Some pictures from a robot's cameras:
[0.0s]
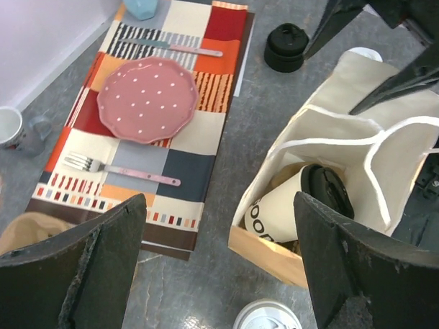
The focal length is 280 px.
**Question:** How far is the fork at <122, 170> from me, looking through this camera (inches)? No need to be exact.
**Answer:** 20in.

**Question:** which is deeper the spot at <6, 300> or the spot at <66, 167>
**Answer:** The spot at <66, 167>.

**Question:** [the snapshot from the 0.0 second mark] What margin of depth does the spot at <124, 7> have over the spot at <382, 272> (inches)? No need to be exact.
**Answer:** 23in.

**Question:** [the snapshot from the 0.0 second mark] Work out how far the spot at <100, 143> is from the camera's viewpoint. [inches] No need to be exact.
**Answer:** 21in.

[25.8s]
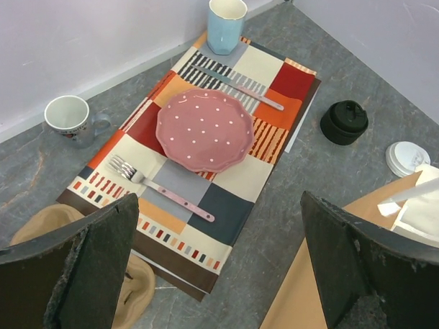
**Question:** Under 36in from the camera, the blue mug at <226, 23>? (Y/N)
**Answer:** Y.

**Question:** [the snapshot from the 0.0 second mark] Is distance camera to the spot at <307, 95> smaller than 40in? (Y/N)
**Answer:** Y.

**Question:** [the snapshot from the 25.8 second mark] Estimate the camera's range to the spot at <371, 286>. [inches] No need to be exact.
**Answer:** 3in.

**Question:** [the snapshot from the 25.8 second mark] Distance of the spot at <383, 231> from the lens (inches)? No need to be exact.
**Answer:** 4in.

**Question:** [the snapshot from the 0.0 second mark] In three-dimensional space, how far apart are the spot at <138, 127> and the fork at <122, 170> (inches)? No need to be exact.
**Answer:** 4in.

